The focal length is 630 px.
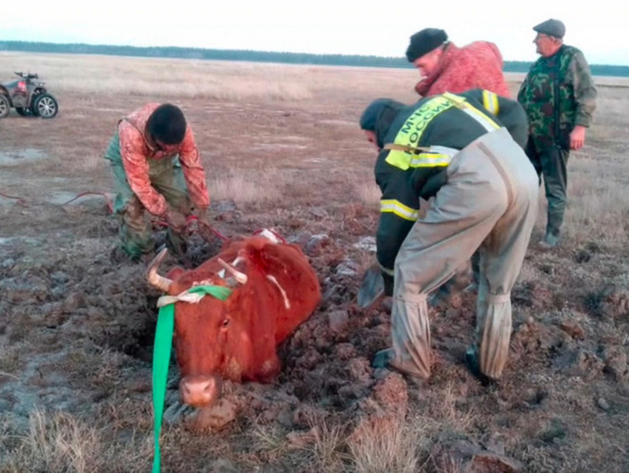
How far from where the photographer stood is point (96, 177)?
12.8 meters

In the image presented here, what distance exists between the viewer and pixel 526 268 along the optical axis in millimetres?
7406

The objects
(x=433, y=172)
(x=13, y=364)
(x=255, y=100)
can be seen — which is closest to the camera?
(x=433, y=172)

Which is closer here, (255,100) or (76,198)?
(76,198)

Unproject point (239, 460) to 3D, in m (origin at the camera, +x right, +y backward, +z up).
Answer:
(-0.47, -3.96, -1.40)

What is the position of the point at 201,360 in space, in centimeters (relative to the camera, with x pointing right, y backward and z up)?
(-77, -434, -85)

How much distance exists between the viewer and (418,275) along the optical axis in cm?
442

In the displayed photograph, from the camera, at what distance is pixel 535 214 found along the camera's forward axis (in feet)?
14.2

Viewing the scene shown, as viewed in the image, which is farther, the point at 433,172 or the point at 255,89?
the point at 255,89

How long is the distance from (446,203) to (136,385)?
2654 millimetres

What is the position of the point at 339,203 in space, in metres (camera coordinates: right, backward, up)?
(0.44, -10.95, 0.58)

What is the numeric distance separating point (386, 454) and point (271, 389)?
1371 millimetres

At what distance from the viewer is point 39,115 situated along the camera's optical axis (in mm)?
20984

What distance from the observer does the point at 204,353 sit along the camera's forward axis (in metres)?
4.35

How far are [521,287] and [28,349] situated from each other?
4.92 meters

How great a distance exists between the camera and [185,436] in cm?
417

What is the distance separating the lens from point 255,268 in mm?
5613

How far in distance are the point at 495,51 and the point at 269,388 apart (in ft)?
11.3

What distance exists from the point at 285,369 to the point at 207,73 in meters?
55.3

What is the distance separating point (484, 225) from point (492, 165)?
405 mm

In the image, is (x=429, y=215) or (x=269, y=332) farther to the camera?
(x=269, y=332)

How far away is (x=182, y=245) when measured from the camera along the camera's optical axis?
303 inches

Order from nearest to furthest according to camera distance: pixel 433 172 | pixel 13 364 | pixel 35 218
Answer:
pixel 433 172 < pixel 13 364 < pixel 35 218
